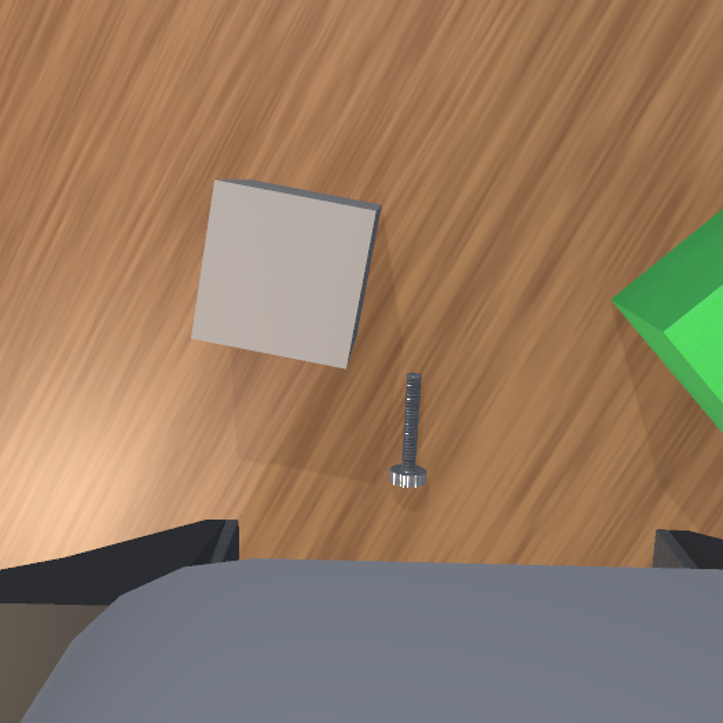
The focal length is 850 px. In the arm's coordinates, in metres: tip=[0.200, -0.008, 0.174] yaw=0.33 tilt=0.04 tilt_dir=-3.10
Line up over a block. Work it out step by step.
Block: at (285, 271)
Going straight down, the gripper lands at: (426, 359)
Gap right in the picture ≈ -0.039 m
Gap up in the picture ≈ 0.032 m
Picture right, in the arm's axes = (cos(yaw), sin(yaw)) = (cos(0.33), sin(0.33)) = (0.946, 0.324)
Picture up, in the arm's axes = (-sin(yaw), cos(yaw)) = (-0.324, 0.946)
Move = gap right × picture right + gap up × picture up = -0.039 × (0.946, 0.324) + 0.032 × (-0.324, 0.946) = (-0.047, 0.018) m
Target = tip + move = (0.200, -0.008) + (-0.047, 0.018) = (0.153, 0.010) m
Length of the move = √((-0.047)² + 0.018²) = 0.050 m
Lined up before the move (within 0.02 m)? 0.050 ≥ 0.02, so no
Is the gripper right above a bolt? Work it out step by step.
Bolt: at (410, 440)
Going straight down, the gripper lands at: (426, 359)
Gap right in the picture ≈ -0.004 m
Gap up in the picture ≈ -0.025 m
Picture right, in the arm's axes = (cos(yaw), sin(yaw)) = (cos(0.33), sin(0.33)) = (0.946, 0.324)
Picture up, in the arm's axes = (-sin(yaw), cos(yaw)) = (-0.324, 0.946)
Move = gap right × picture right + gap up × picture up = -0.004 × (0.946, 0.324) + (-0.025) × (-0.324, 0.946) = (0.004, -0.025) m
Target = tip + move = (0.200, -0.008) + (0.004, -0.025) = (0.204, -0.033) m
Length of the move = √(0.004² + (-0.025)²) = 0.025 m
Lined up (within 0.02 m)? 0.025 ≥ 0.02, so no
